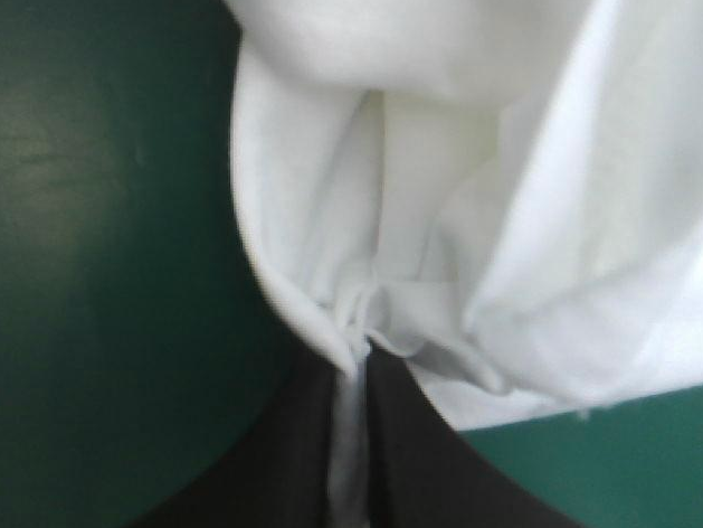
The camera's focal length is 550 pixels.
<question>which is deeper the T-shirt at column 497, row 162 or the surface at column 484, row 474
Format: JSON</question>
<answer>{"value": "T-shirt at column 497, row 162"}</answer>
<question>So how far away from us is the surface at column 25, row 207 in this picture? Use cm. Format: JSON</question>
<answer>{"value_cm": 10.0}</answer>
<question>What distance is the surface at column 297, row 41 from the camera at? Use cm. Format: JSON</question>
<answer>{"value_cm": 8.5}</answer>
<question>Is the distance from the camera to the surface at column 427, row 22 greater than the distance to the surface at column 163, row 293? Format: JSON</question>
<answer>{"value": false}</answer>
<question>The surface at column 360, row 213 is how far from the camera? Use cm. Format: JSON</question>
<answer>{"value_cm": 10.3}</answer>
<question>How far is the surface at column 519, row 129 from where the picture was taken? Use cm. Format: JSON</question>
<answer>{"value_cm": 9.5}</answer>
